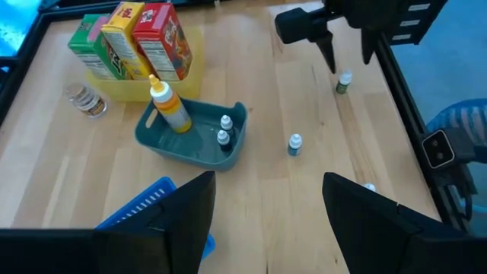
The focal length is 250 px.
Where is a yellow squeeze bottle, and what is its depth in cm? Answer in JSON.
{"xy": [169, 106], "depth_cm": 35.2}
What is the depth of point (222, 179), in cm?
37.3
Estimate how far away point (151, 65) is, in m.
0.432
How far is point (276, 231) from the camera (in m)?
0.332
